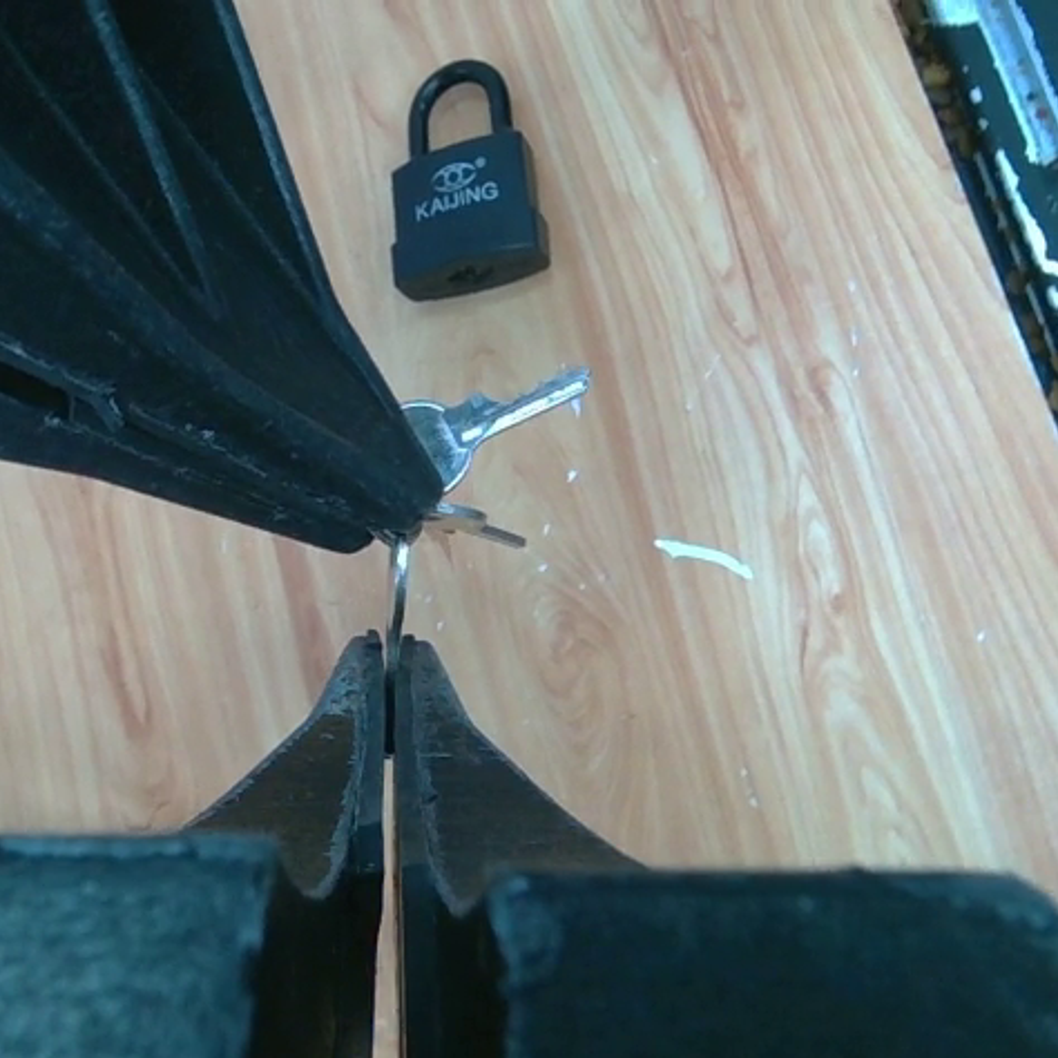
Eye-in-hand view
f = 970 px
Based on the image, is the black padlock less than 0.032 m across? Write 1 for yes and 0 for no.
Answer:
0
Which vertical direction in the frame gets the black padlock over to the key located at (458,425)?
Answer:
Down.
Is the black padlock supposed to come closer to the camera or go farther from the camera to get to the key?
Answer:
Closer.
